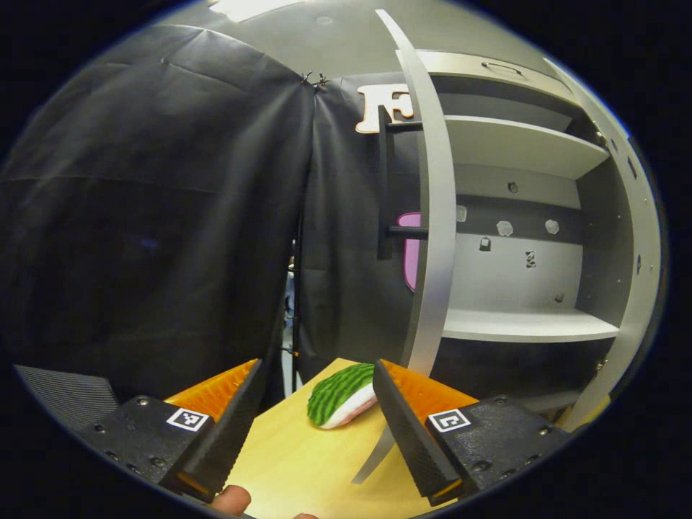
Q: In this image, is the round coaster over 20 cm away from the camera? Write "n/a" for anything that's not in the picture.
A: n/a
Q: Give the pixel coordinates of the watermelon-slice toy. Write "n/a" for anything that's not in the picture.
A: (341, 396)
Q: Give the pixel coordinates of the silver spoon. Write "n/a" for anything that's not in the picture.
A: n/a
